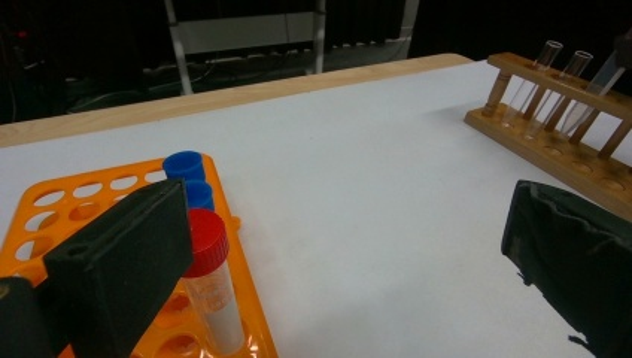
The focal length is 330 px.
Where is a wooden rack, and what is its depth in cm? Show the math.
Pixel: (585, 166)
Opposite edges: (547, 172), (582, 80)
Apparent span = sqrt((582 - 547)^2 + (172 - 80)^2) = 98 px
Real span: about 9.3 cm
Distance from the camera = focal length * real span / apparent span = 330 * 9.3 / 98 = 31.3 cm
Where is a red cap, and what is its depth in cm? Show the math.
Pixel: (204, 220)
Opposite edges: (204, 275), (209, 211)
Apparent span = sqrt((209 - 204)^2 + (275 - 211)^2) = 64 px
Real span: about 2.1 cm
Distance from the camera = focal length * real span / apparent span = 330 * 2.1 / 64 = 10.8 cm
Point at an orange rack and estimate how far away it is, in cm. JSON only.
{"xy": [61, 202], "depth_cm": 21.2}
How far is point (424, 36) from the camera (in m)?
1.457
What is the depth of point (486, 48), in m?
1.168
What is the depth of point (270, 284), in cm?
22.5
